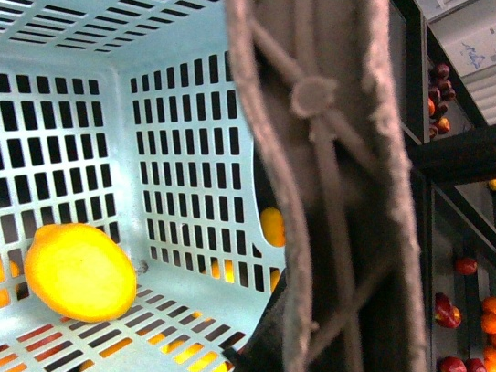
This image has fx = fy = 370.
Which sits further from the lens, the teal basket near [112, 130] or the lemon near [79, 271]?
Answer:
teal basket
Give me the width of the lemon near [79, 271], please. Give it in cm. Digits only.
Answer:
8.2
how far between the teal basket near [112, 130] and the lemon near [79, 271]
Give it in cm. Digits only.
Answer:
13.1
